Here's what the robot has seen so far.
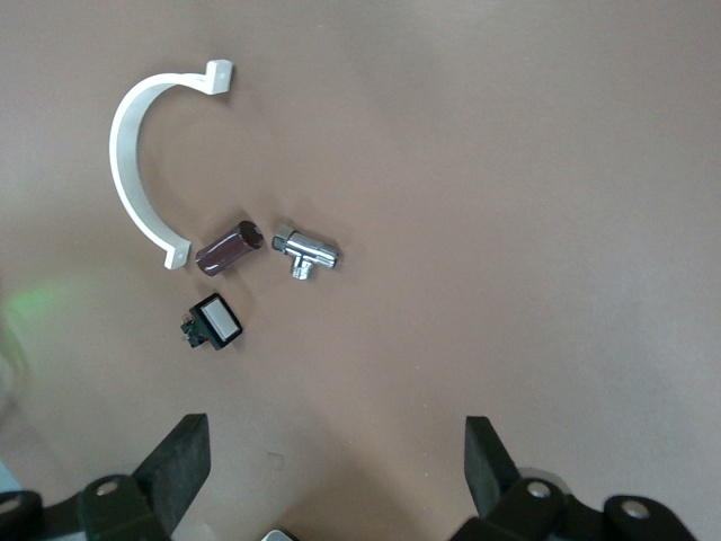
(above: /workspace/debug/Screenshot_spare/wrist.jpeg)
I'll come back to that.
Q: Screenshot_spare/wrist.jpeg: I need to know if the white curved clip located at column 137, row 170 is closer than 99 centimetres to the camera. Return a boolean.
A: true
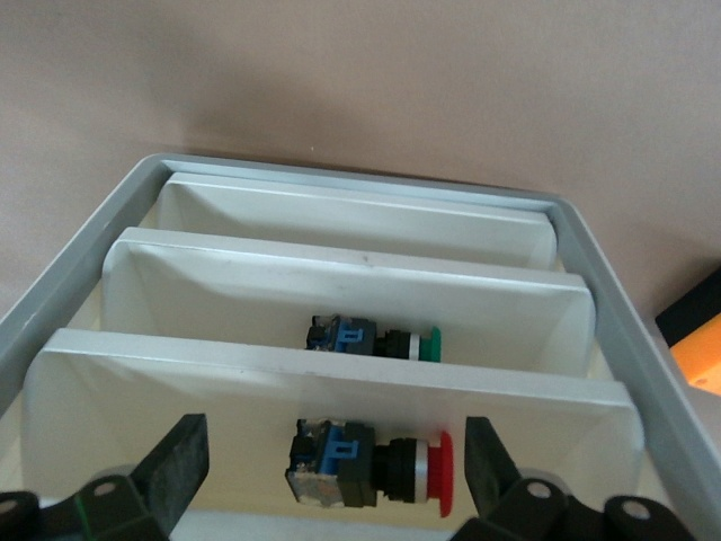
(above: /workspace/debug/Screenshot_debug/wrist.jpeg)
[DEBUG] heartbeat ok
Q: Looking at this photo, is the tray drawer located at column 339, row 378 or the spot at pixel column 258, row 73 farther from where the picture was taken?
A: spot at pixel column 258, row 73
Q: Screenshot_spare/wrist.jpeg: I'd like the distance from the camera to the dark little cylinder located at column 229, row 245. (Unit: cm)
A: 39.7
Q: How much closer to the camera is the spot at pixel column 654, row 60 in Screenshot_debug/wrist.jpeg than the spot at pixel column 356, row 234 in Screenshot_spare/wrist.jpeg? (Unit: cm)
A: 15.0
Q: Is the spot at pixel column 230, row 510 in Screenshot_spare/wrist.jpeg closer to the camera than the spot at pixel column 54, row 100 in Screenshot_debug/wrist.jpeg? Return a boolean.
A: false
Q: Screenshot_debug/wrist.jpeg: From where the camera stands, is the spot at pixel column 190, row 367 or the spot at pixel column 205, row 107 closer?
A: spot at pixel column 190, row 367
